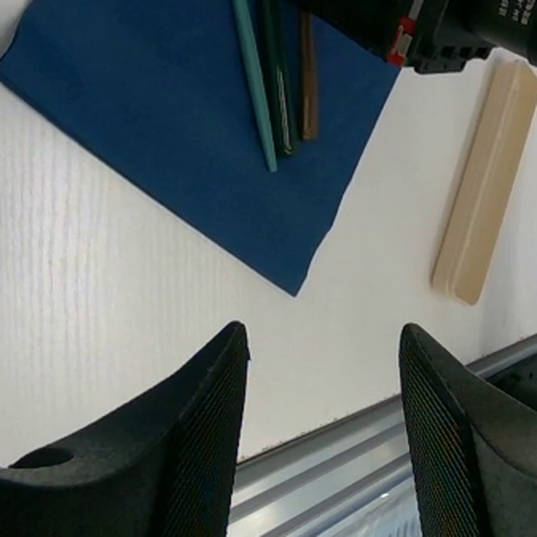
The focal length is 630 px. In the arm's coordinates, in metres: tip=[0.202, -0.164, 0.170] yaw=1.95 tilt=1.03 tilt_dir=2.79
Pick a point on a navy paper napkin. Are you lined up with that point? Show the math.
Navy paper napkin: at (126, 56)
Where the gripper would land if it went straight down: (32, 256)
Error right in the image: about 0.044 m
Error up in the image: about 0.081 m
Image right, in the arm's axes = (cos(yaw), sin(yaw)) = (cos(1.95), sin(1.95)) = (-0.370, 0.929)
Image up, in the arm's axes = (-sin(yaw), cos(yaw)) = (-0.929, -0.370)
Move = error right * image right + error up * image up = 0.044 * (-0.370, 0.929) + 0.081 * (-0.929, -0.370) = (-0.092, 0.011) m
New position = tip + move = (0.202, -0.164) + (-0.092, 0.011) = (0.110, -0.153) m
Distance to move = sqrt((-0.092)^2 + 0.011^2) = 0.093 m
Lined up (within 0.02 m)? 0.093 >= 0.02, so no
